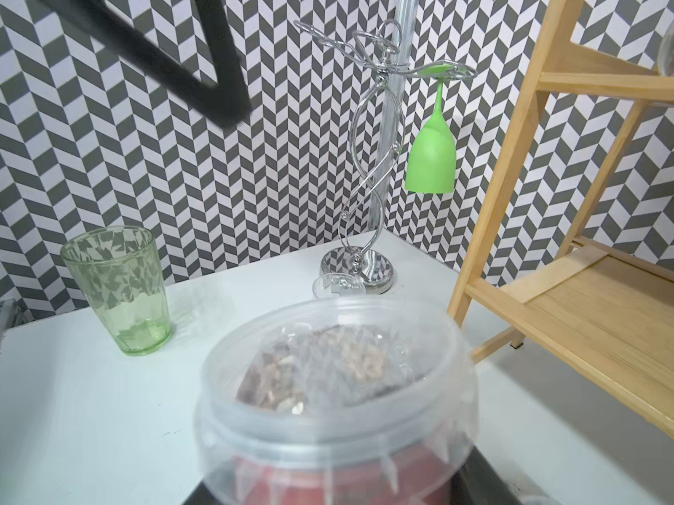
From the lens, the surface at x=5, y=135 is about 35.4 centimeters away.
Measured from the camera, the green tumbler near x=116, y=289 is 29.4 centimeters away.
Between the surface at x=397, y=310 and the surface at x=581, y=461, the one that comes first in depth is the surface at x=397, y=310.
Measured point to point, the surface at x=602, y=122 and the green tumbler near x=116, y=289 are 63.1 centimeters apart.
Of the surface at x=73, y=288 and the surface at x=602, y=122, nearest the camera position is the surface at x=602, y=122.
